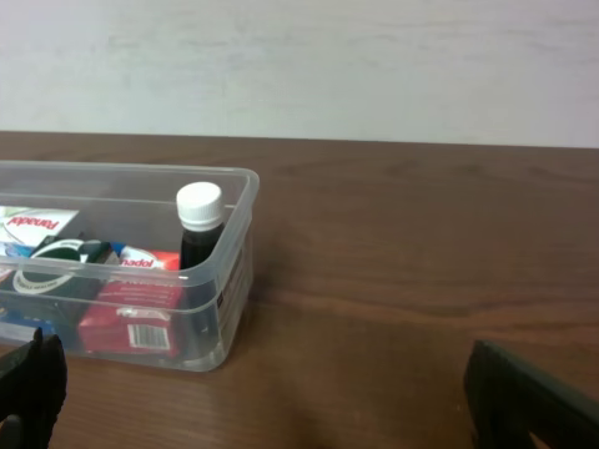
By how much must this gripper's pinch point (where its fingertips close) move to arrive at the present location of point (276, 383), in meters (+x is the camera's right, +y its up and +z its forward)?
(-0.007, -0.072, 0.176)

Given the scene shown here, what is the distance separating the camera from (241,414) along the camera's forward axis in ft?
0.828

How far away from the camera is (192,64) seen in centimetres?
57.1

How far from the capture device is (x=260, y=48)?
21.32 inches

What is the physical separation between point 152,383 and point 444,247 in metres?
0.275

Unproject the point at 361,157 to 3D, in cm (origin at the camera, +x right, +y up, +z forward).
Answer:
(8.0, 8.8, 54.5)

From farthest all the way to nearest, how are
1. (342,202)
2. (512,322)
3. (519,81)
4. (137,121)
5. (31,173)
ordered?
(137,121) > (519,81) > (342,202) > (31,173) > (512,322)

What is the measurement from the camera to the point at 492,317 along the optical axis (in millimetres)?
316

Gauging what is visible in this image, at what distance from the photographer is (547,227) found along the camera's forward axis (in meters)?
0.408

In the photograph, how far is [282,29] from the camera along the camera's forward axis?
0.523 meters

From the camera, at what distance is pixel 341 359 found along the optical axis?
28.6 centimetres

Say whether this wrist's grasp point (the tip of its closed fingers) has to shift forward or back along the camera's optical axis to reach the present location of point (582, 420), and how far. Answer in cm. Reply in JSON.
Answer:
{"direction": "back", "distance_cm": 2.9}

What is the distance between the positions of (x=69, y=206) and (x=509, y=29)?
51.3cm

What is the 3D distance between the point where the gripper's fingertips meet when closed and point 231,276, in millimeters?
183

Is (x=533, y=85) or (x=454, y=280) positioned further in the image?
(x=533, y=85)

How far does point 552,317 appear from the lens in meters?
0.315

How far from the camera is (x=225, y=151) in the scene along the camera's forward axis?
0.583m

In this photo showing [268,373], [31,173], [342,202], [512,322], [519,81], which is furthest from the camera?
[519,81]

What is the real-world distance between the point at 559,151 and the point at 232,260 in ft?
1.575

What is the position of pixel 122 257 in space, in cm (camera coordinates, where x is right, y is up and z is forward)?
(-14.7, -2.8, 32.6)

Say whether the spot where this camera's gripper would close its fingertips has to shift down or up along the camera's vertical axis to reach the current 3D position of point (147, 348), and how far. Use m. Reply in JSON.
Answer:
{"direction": "down", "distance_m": 0.051}

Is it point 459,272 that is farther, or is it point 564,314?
point 459,272

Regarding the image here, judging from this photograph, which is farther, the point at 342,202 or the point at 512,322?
the point at 342,202

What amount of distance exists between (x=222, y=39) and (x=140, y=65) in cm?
14.1

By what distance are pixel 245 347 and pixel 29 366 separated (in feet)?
0.747

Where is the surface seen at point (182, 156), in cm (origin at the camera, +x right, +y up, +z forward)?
(-16.9, 9.8, 57.2)

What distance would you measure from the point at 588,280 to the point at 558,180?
17.4 cm
